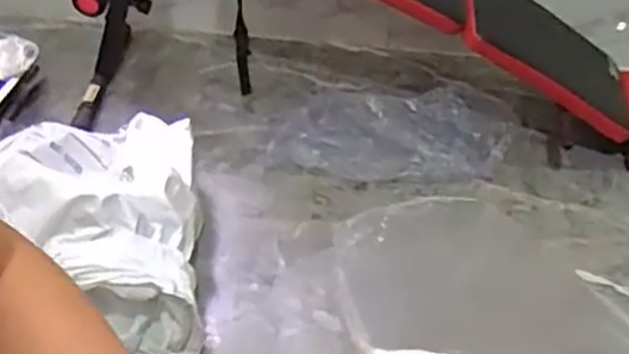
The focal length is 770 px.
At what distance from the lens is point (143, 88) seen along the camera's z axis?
2.012m

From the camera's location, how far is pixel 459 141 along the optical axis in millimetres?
1762

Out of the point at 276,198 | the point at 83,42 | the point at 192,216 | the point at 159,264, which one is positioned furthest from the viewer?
the point at 83,42

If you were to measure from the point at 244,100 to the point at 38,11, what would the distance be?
1.950ft

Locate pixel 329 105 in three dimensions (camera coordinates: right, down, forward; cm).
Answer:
(4.0, -17.4, 188.1)

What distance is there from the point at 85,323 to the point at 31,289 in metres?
0.032

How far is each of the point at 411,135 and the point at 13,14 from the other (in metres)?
1.079

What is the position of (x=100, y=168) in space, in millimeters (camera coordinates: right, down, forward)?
(-403, -15, 1515)

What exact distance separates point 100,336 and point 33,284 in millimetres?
42

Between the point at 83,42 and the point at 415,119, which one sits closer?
the point at 415,119

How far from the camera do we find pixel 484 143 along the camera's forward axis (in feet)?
5.686

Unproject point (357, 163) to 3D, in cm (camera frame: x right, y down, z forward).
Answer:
(10.3, -3.0, 175.6)

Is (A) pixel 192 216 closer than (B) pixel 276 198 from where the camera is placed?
Yes

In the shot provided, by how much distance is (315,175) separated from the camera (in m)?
1.733

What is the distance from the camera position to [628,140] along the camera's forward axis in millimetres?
1651

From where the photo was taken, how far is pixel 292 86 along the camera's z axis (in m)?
1.968

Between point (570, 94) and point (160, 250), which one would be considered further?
point (570, 94)

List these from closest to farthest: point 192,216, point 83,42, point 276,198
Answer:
point 192,216 → point 276,198 → point 83,42

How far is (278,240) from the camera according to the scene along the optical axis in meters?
1.583

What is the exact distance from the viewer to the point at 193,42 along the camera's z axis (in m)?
2.152

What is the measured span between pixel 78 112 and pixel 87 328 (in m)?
1.551

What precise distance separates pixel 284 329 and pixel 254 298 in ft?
0.293

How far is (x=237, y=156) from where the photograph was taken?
1.813 meters
